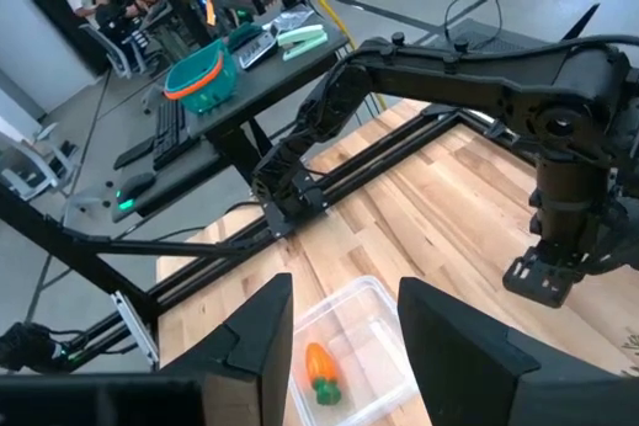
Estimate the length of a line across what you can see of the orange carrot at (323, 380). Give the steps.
True size ≈ 8.3 cm
Endpoints: (318, 344), (327, 404)
Size in pixels = √((327 - 318)² + (404 - 344)²) = 61 px
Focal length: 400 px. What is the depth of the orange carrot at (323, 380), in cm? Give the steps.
Distance = focal length · true size / size in pixels = 400 · 8.3 / 61 = 54.4 cm
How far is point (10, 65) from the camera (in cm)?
522.7
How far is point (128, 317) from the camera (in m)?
0.75
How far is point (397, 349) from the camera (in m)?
0.54
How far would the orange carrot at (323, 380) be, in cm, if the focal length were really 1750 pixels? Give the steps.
Distance = focal length · true size / size in pixels = 1750 · 8.3 / 61 = 238.1 cm
